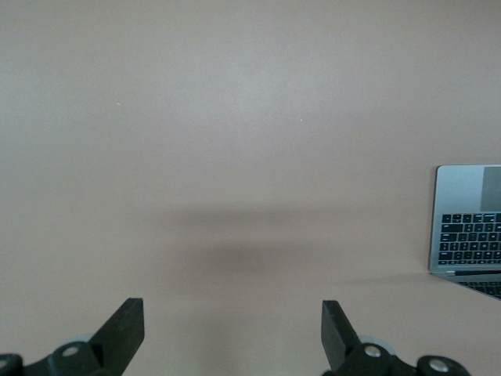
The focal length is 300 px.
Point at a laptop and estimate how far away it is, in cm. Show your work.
Pixel: (465, 248)
Edges: (464, 165), (464, 285)
Apparent span = 285 - 165 = 120 px
True span ≈ 23.2 cm
Depth = focal length · true span / apparent span = 300 · 23.2 / 120 = 58.0 cm
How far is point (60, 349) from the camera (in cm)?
10.5
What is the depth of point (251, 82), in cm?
53.4
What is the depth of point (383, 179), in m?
0.560
